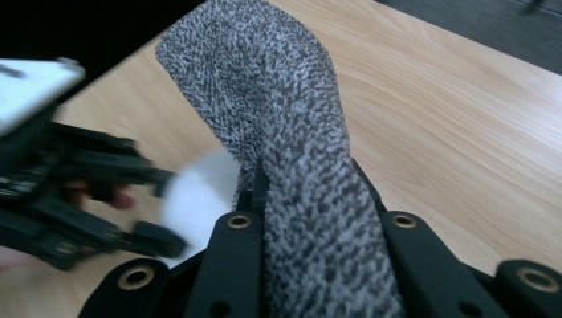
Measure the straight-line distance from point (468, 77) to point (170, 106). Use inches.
13.3

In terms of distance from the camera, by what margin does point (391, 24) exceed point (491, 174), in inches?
4.2

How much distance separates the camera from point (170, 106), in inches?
13.9

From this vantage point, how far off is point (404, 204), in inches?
9.9

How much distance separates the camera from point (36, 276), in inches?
10.8

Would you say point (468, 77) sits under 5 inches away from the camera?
No.

